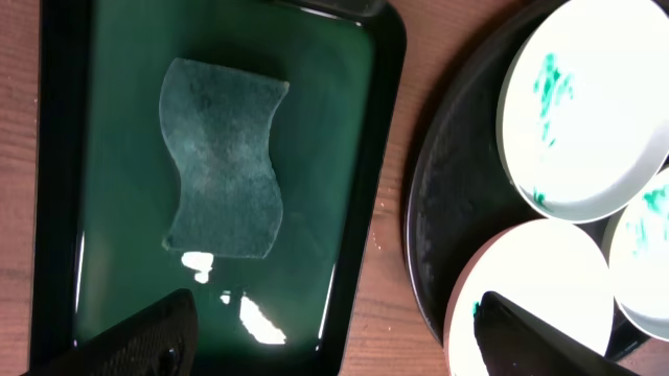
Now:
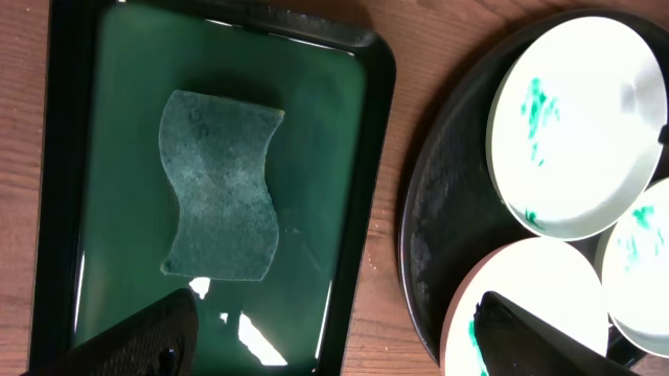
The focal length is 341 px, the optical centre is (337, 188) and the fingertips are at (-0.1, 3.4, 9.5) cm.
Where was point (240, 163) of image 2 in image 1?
[243, 136]
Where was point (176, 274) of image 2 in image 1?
[178, 249]
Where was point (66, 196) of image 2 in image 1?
[64, 169]
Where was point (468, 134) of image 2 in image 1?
[478, 112]
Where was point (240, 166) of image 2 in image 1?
[244, 139]
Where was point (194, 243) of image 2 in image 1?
[197, 218]
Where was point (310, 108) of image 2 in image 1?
[316, 80]
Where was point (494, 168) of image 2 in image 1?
[505, 147]
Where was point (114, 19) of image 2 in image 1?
out of view
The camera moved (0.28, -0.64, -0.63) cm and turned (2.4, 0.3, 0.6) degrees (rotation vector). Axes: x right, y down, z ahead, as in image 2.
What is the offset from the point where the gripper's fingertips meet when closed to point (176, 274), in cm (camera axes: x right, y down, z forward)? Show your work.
Match in image 1: (178, 249)
Lens distortion: small
Corrected for the turn = (178, 249) rotated by (-2.4, -0.3, -0.6) degrees = (175, 266)
Parallax in y = 266 - 274 = -8 px, too small to triangulate
Estimated depth ≈ 21.4 cm
Right of the camera = (x - centre x) × depth / focal length = (176 - 337) × 21.4 / 341 = -10.1 cm
Down from the camera = (y - centre y) × depth / focal length = (274 - 188) × 21.4 / 341 = 5.4 cm
Offset = (right, down, depth) - fingertips = (-10.1, 5.4, 21.4) - (-0.1, 3.4, 9.5) = (-10.0, 2.0, 11.9) cm
Between the fingers? no
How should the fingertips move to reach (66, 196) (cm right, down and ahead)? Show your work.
Match in image 1: (64, 169)
Lens distortion: small, but the shift is too small to rely on once the turn is undone
Estimated depth ≈ 20.2 cm
Right of the camera ≈ -16.3 cm
Down from the camera ≈ 0.5 cm
Offset = (right, down, depth) - fingertips = (-16.3, 0.5, 20.2) - (-0.1, 3.4, 9.5) = (-16.2, -2.9, 10.7) cm
Between the fingers? no
